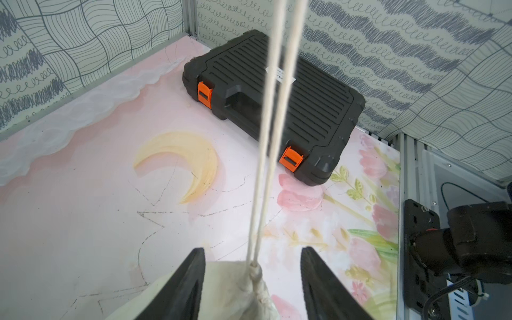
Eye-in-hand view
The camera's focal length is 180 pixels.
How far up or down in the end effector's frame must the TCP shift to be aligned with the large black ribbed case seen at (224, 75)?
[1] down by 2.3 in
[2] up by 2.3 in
2
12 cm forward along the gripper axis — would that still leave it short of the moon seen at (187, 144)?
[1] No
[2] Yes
2
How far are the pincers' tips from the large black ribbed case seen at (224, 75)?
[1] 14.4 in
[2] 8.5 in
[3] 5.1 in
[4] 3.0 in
1
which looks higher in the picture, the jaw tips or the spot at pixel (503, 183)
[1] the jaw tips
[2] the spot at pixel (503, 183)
2
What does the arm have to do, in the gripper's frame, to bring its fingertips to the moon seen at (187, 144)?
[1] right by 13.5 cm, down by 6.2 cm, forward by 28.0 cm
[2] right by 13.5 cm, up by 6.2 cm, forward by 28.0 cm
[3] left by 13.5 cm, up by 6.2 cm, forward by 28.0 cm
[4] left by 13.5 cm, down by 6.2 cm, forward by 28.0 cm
4
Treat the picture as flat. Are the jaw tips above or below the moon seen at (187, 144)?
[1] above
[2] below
2
